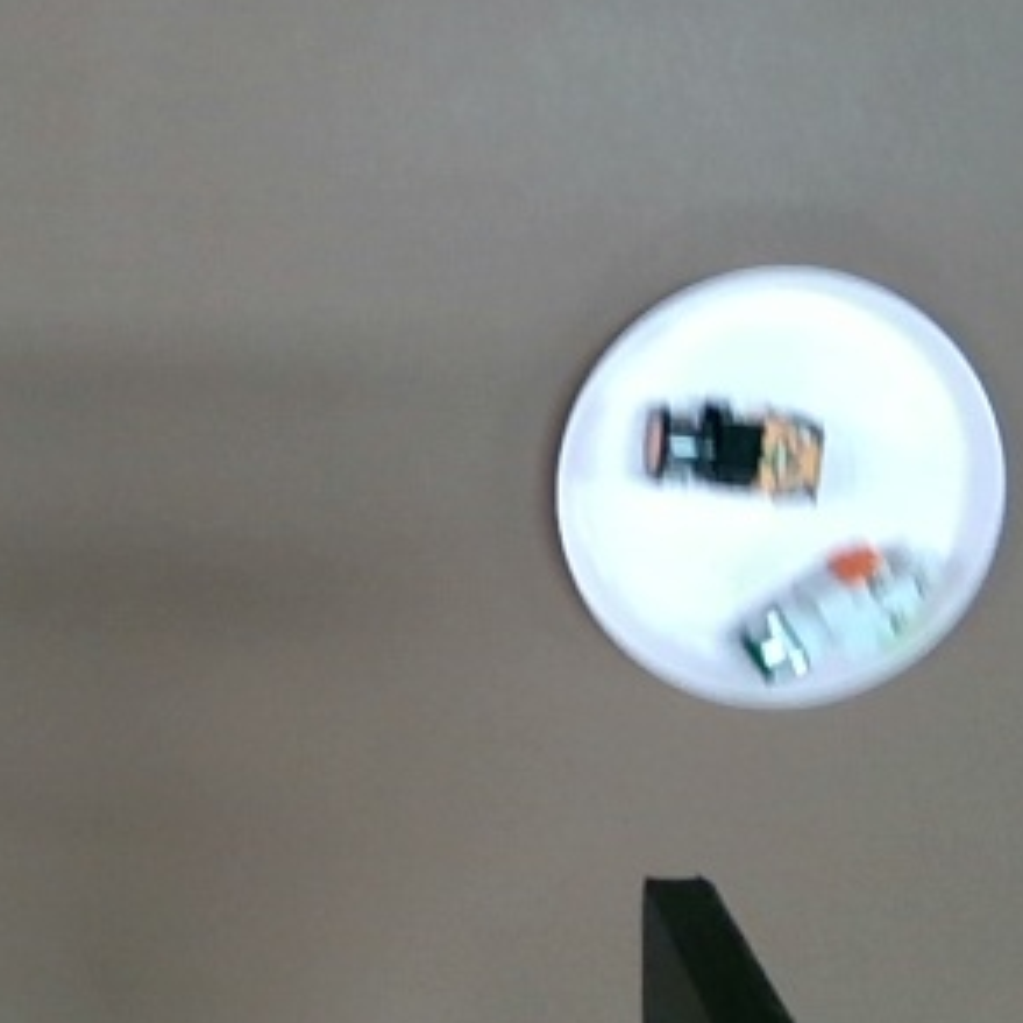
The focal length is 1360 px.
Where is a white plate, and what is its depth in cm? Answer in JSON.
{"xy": [808, 340], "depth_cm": 57.0}
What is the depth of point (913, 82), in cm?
55.5
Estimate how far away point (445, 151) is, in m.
0.573
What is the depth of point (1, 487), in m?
0.611
